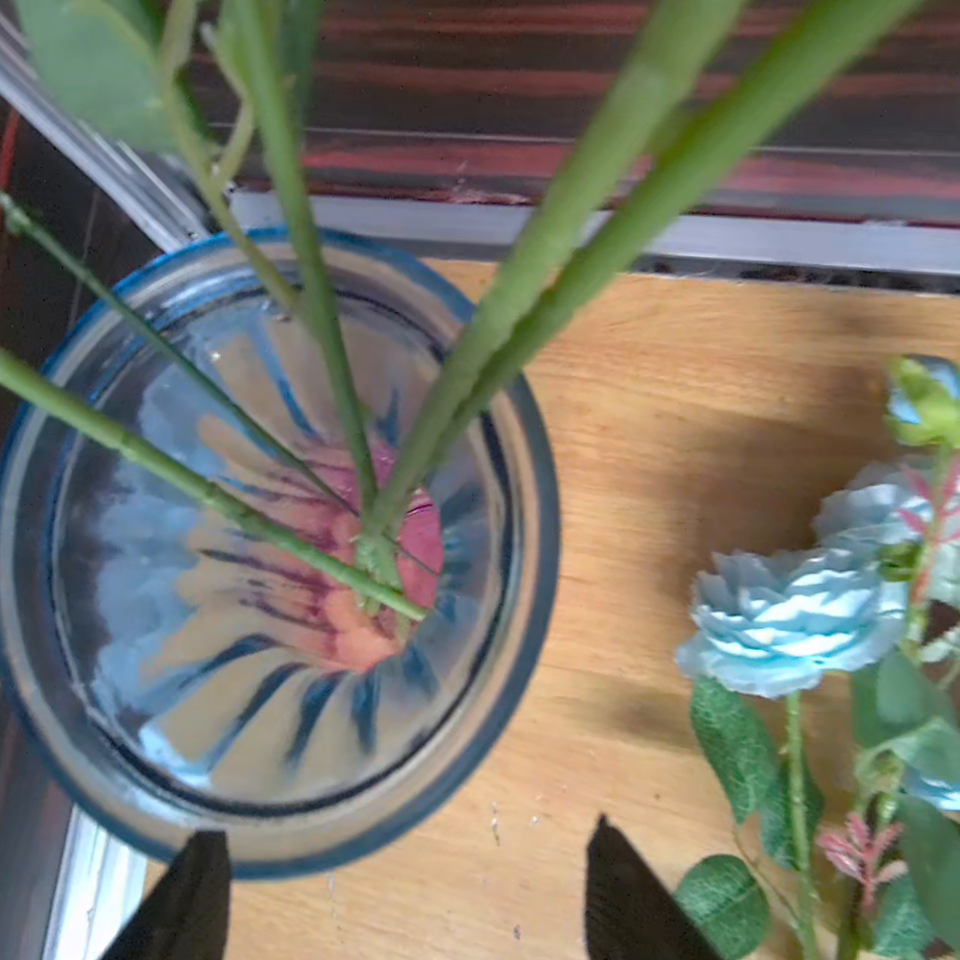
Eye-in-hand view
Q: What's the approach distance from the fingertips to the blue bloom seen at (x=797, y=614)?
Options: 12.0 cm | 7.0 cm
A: 12.0 cm
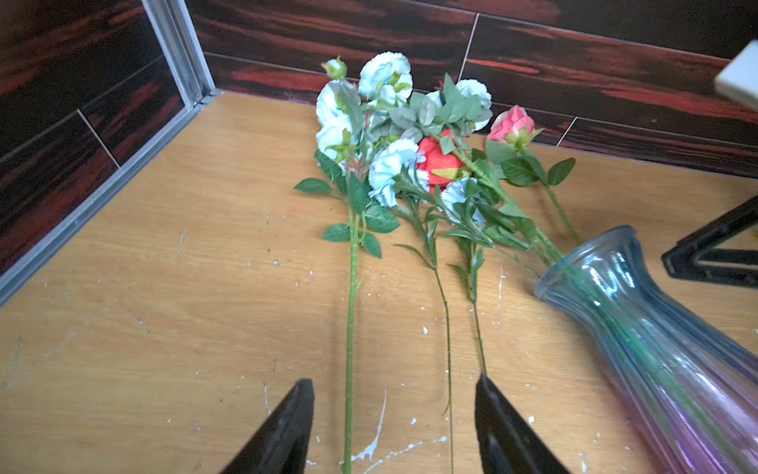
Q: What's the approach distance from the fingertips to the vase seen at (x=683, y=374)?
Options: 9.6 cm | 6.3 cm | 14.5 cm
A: 6.3 cm
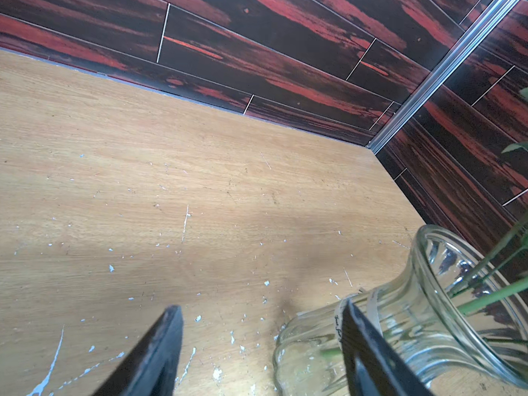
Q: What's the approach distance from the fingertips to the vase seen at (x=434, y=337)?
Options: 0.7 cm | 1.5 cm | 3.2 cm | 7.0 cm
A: 3.2 cm
